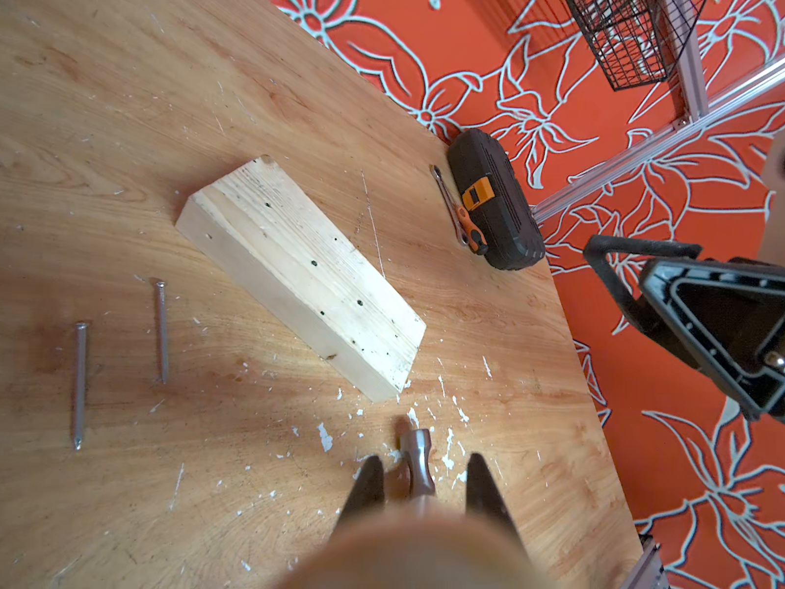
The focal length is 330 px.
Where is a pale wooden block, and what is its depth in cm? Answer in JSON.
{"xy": [251, 219], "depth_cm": 23.5}
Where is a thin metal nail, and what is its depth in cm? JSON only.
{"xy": [81, 324], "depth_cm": 17.9}
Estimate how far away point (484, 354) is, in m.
0.46
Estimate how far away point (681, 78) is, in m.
0.64
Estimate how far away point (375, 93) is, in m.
0.52
